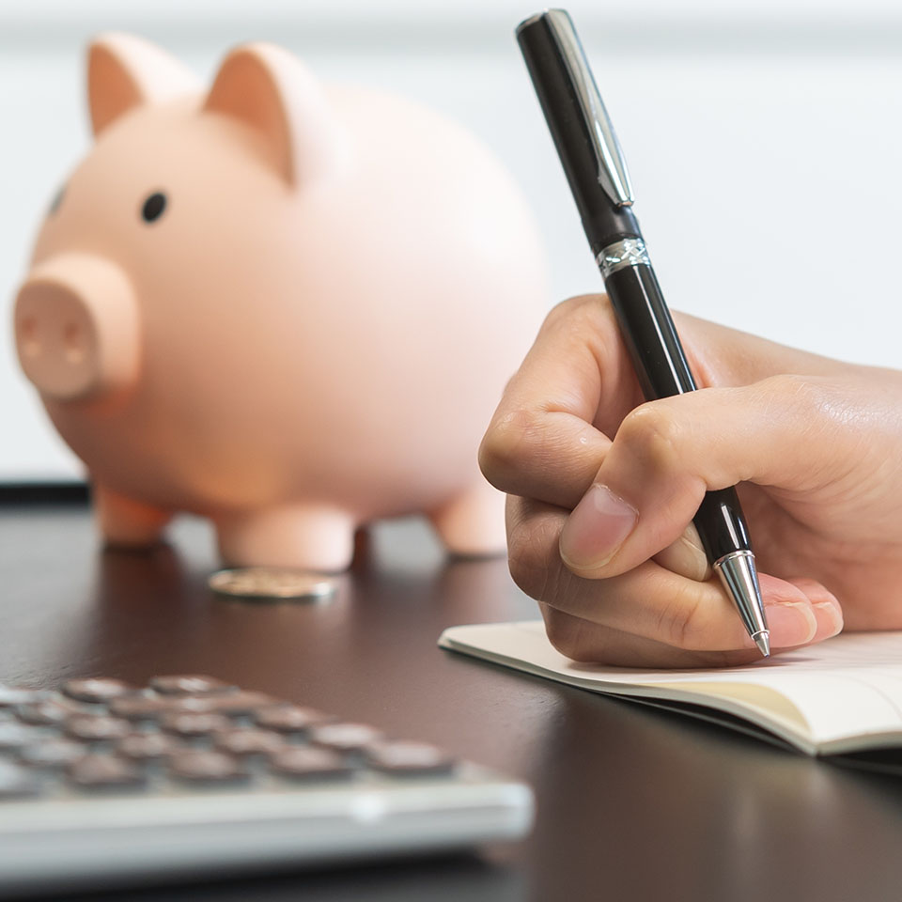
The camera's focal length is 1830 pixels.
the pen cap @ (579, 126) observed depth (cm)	34
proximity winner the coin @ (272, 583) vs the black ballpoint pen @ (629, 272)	black ballpoint pen
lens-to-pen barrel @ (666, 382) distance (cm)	33
